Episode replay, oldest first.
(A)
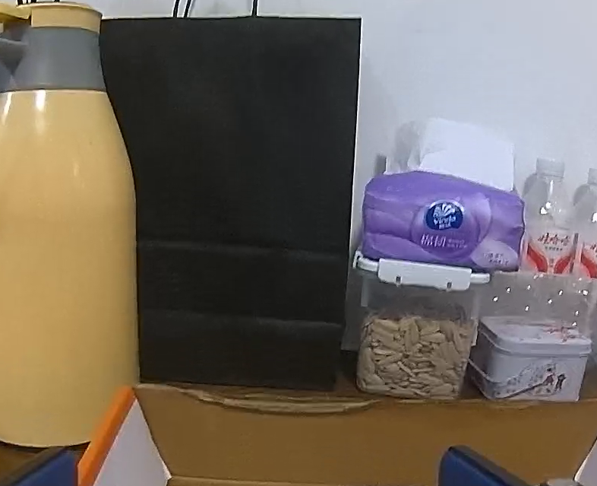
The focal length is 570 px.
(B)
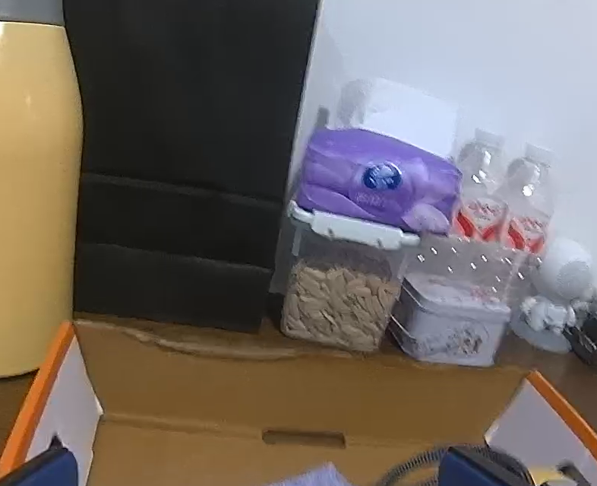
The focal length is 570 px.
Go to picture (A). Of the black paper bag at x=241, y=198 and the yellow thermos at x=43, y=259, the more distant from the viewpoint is the black paper bag.
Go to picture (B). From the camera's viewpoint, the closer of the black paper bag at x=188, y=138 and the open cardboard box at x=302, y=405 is the open cardboard box.
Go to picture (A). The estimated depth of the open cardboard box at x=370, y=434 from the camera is 0.34m.
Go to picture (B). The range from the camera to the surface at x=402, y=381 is 0.37m.
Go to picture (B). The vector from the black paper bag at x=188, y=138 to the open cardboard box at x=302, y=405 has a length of 0.25m.
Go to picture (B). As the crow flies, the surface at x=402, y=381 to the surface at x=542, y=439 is 0.11m.
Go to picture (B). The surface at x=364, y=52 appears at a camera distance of 0.58m.
